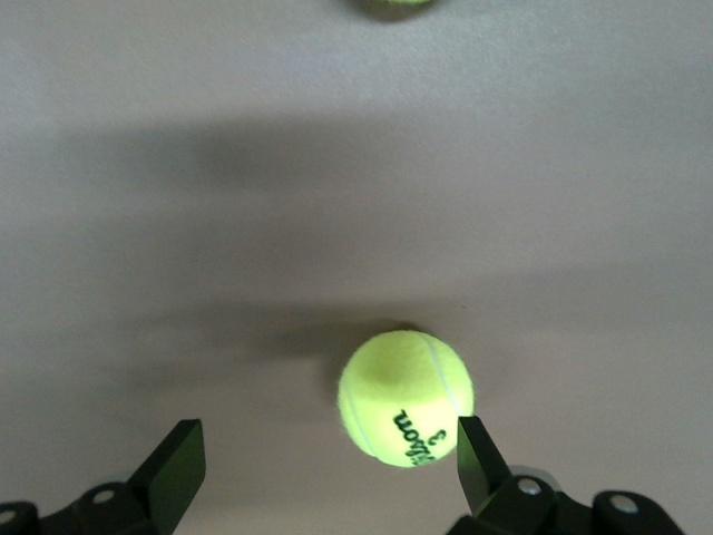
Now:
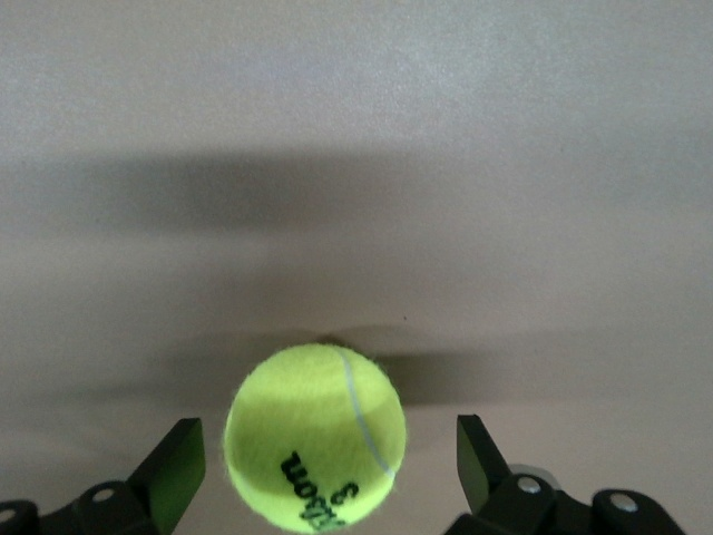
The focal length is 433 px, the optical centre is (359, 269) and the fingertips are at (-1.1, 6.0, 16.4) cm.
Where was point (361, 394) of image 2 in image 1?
[444, 367]
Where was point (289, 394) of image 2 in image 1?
[393, 369]
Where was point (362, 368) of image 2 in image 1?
[440, 348]
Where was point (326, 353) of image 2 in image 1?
[413, 338]
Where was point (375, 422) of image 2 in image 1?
[455, 386]
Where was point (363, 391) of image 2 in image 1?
[445, 365]
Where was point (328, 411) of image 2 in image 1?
[423, 380]
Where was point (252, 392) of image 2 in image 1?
[363, 368]
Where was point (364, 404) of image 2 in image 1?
[447, 373]
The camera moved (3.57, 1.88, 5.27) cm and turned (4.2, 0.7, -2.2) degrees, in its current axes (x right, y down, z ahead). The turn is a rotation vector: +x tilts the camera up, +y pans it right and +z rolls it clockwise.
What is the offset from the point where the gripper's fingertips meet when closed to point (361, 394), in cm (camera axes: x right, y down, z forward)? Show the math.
Match in image 1: (444, 367)
Lens distortion: small
With the camera's turn undone = (444, 367) rotated by (-4.2, -0.7, 2.2) degrees = (436, 404)
Disparity in x = 436 - 361 = 75 px
Pixels from centre = 436 - 359 = 77 px
Depth = (focal length × move right - pixels from centre × move ahead) / disparity = (433 × 3.57 - 77 × 5.27) / 75 = (1545.81 - 405.79) / 75 = 1140.02 / 75 = 15.2 cm
Right of the camera = (x - centre x) × depth / focal length = (361 - 359) × 15.2 / 433 = 0.1 cm
Down from the camera = (y - centre y) × depth / focal length = (394 - 269) × 15.2 / 433 = 4.4 cm
From the fingertips = (right, down, depth) - fingertips = (0.1, 4.4, 15.2) - (-1.1, 6.0, 16.4) = (1.2, -1.6, -1.2) cm
Between the fingers? maybe
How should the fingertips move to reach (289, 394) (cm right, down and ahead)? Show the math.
Match in image 1: (393, 369)
Lens distortion: small
With the camera's turn undone = (393, 369) rotated by (-4.2, -0.7, 2.2) degrees = (384, 404)
Disparity in x = 384 - 289 = 95 px
Pixels from centre = 384 - 359 = 25 px
Depth = (focal length × move right - pixels from centre × move ahead) / disparity = (433 × 3.57 - 25 × 5.27) / 95 = (1545.81 - 131.75) / 95 = 1414.06 / 95 = 14.9 cm
Right of the camera = (x - centre x) × depth / focal length = (289 - 359) × 14.9 / 433 = -2.4 cm
Down from the camera = (y - centre y) × depth / focal length = (394 - 269) × 14.9 / 433 = 4.3 cm
From the fingertips = (right, down, depth) - fingertips = (-2.4, 4.3, 14.9) - (-1.1, 6.0, 16.4) = (-1.3, -1.7, -1.5) cm
Between the fingers? no
